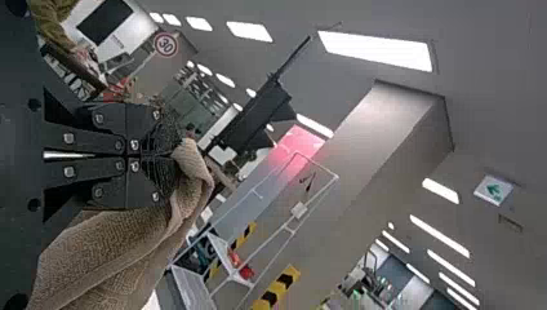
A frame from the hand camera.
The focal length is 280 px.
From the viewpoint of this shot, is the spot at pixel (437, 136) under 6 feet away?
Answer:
no
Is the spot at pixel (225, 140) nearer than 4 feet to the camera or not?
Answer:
no
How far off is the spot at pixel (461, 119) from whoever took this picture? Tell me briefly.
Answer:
8.1 feet or so.
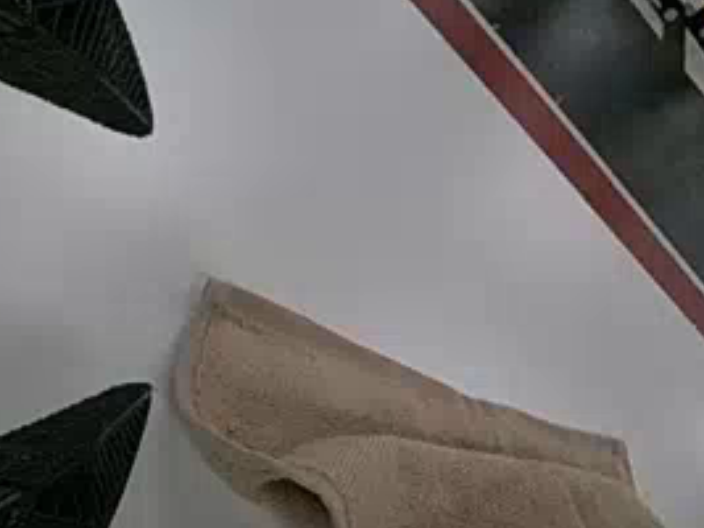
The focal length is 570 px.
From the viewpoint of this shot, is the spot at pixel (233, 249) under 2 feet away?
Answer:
yes
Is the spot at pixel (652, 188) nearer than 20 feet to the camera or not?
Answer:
yes
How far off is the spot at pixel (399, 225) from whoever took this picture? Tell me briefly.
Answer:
1.2 feet or so.
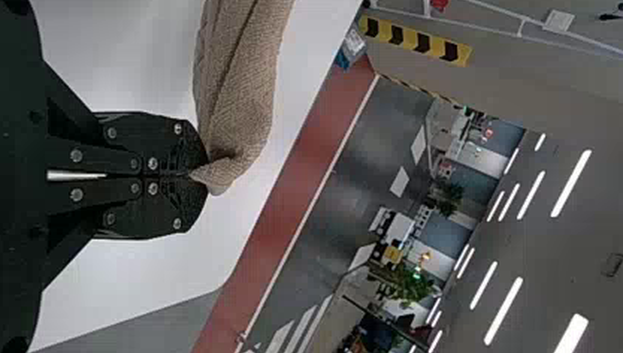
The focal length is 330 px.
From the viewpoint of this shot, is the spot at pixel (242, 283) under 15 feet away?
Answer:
yes
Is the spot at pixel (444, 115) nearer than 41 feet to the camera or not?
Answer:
yes
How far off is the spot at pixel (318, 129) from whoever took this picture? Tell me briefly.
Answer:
8.4 feet or so.
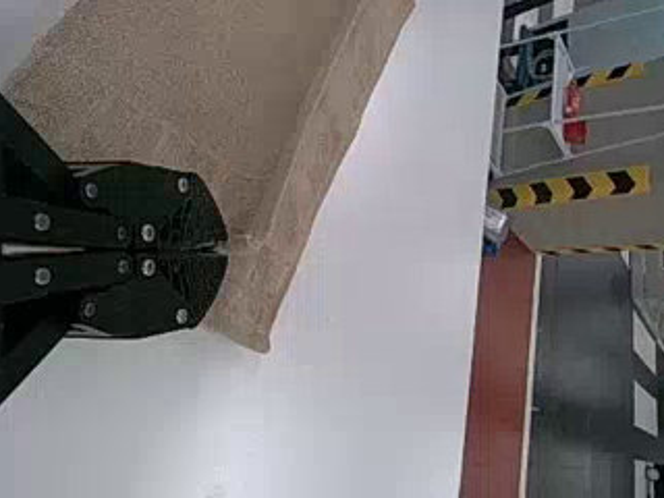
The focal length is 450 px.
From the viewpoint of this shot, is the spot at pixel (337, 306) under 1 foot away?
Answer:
no
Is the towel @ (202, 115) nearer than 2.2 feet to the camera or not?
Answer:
yes
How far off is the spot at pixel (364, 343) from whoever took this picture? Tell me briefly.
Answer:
1.3 feet or so.
